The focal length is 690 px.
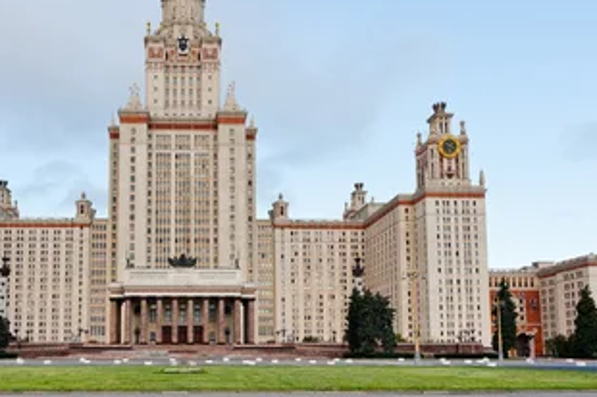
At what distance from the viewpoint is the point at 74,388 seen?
78.6 ft

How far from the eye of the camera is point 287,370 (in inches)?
1658

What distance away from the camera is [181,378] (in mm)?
31120

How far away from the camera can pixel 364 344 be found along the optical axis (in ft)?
259

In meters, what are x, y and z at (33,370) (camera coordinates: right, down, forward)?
(-15.76, 10.34, 38.98)

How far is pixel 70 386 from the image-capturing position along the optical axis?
81.9ft

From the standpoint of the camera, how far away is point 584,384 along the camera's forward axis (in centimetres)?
2972

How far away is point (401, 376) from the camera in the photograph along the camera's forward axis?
118 feet

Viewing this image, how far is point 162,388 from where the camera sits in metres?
25.3

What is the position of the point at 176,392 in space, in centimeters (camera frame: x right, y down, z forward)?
(-423, 676, 2332)

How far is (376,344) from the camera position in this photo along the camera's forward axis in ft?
266
